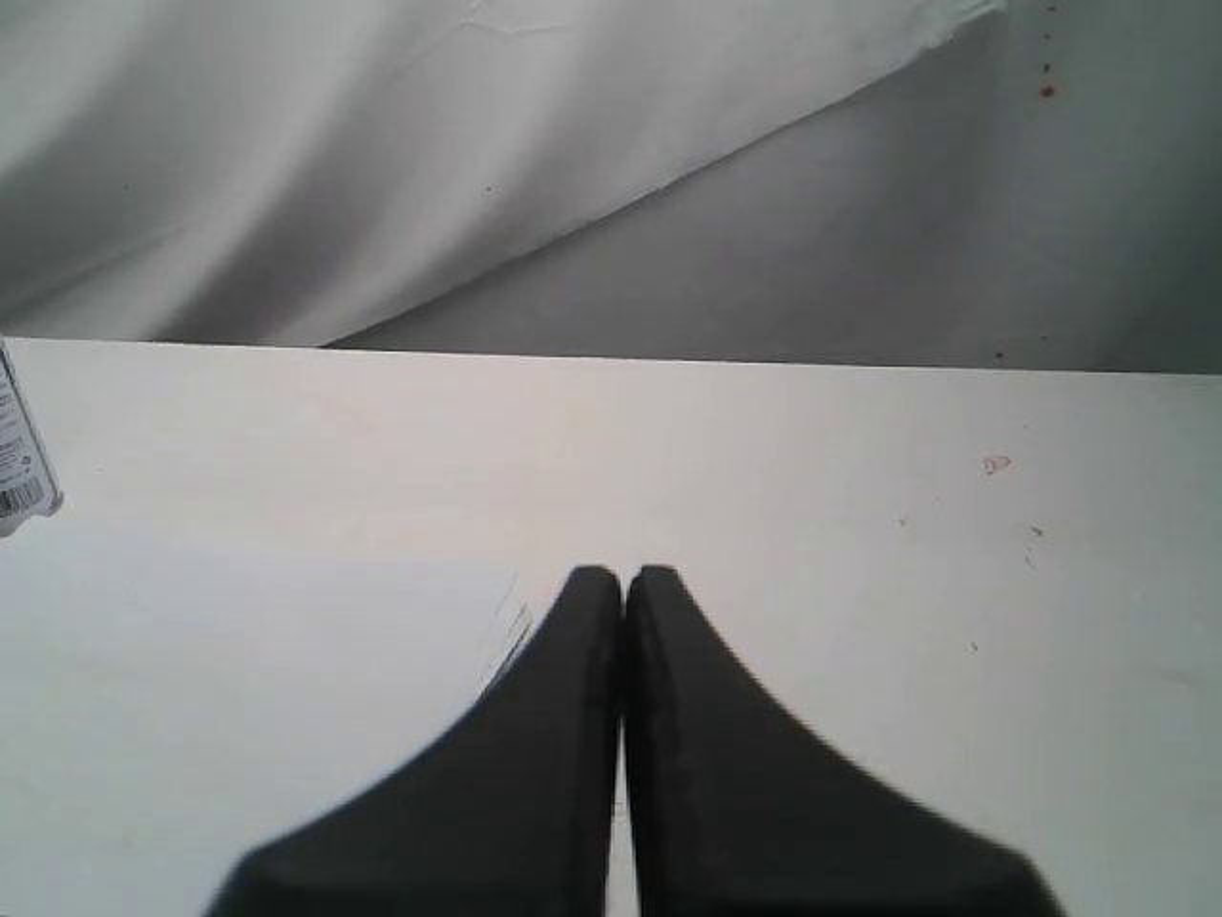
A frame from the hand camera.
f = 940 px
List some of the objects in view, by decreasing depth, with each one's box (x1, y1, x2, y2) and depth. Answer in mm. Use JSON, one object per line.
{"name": "white curtain", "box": [0, 0, 1002, 346], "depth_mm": 970}
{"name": "white paper sheet", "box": [0, 516, 527, 917], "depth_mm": 404}

